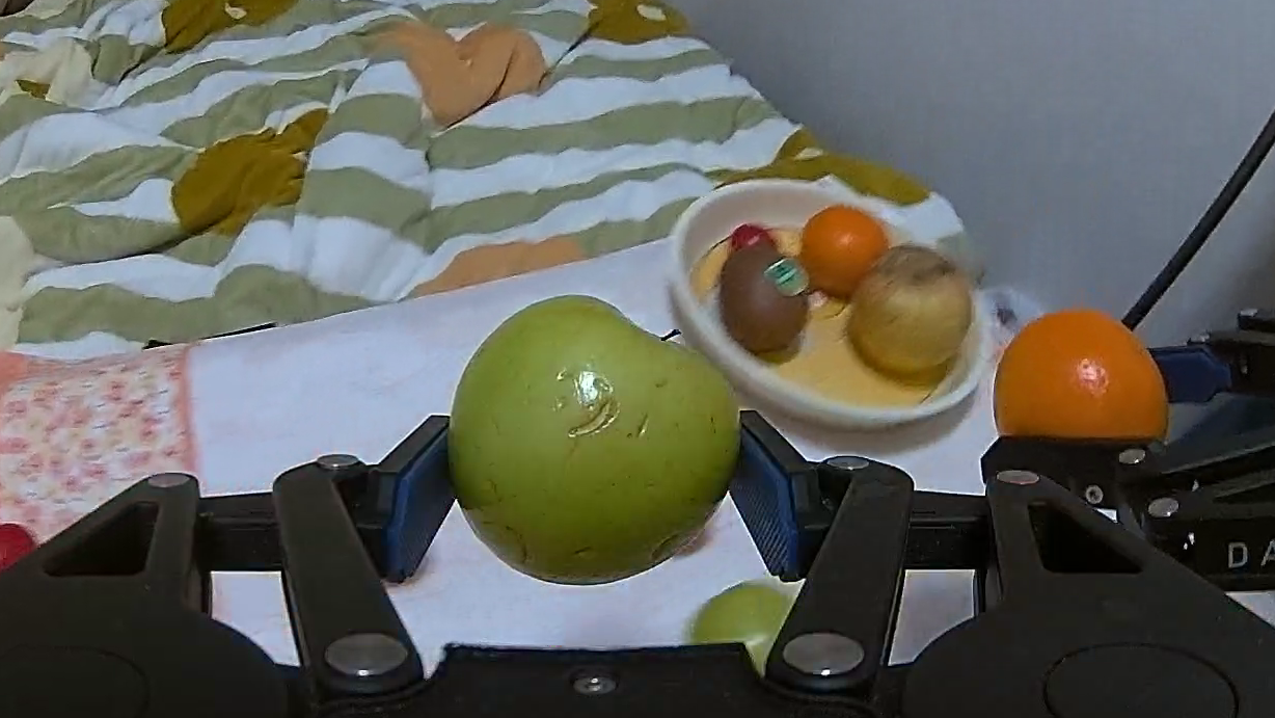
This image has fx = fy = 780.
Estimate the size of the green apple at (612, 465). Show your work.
Actual size: about 5.0 cm
Edges: (460, 380), (710, 520)
Size in the image = sqrt((710 - 460)^2 + (520 - 380)^2) = 287 px
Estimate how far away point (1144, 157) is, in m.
0.723
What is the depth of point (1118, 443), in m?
0.153
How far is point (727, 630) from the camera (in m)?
0.256
